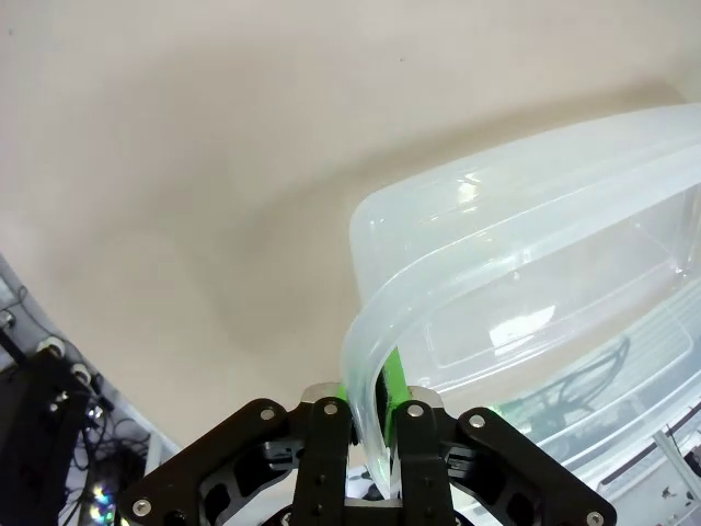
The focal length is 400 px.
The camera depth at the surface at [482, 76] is 16.7 cm.
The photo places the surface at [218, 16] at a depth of 13.4 cm.
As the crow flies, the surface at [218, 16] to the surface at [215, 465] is 16.1 cm.
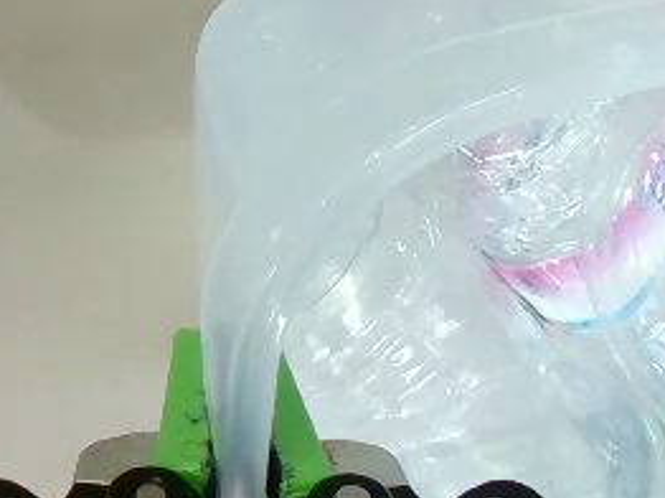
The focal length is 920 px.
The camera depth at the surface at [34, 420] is 36.7 cm.
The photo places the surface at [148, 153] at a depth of 31.4 cm.
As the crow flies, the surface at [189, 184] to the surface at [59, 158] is 4.9 cm.
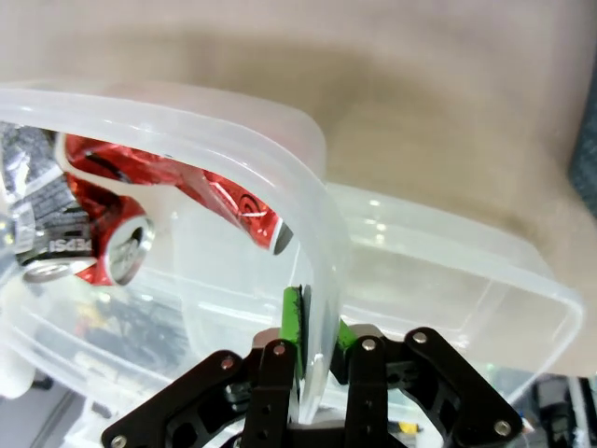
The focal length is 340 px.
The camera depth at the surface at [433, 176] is 26.1 cm.
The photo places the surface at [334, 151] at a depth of 27.2 cm.
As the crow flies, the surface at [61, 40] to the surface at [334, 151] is 32.8 cm.
